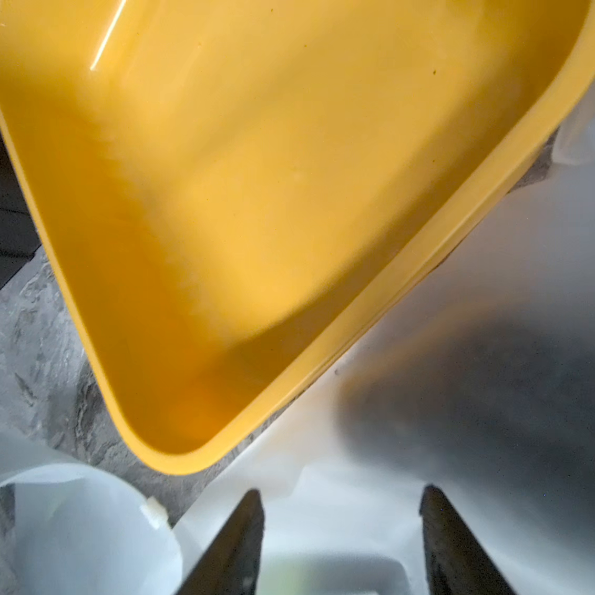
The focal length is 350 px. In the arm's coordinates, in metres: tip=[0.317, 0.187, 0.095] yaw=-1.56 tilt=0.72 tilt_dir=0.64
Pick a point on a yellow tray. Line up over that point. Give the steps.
Yellow tray: at (239, 218)
Spot straight below the gripper: (431, 436)
Error right in the picture ~ -0.115 m
Error up in the picture ~ 0.115 m
Picture right, in the arm's axes = (cos(yaw), sin(yaw)) = (cos(-1.56), sin(-1.56)) = (0.011, -1.000)
Picture up, in the arm's axes = (-sin(yaw), cos(yaw)) = (1.000, 0.011)
Move = error right * picture right + error up * picture up = -0.115 * (0.011, -1.000) + 0.115 * (1.000, 0.011) = (0.114, 0.116) m
Goal = tip + move = (0.317, 0.187) + (0.114, 0.116) = (0.431, 0.303) m
Distance to move = sqrt(0.114**2 + 0.116**2) = 0.163 m
Lined up before the move (within 0.02 m)? 0.163 >= 0.02, so no
